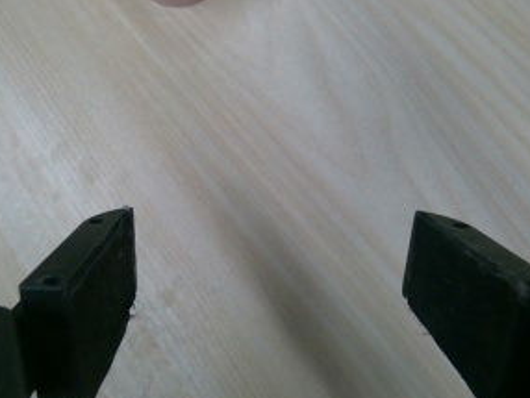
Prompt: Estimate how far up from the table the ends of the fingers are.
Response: 46 mm

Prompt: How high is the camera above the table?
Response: 159 mm

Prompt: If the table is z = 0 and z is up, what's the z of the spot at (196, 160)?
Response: 0 mm

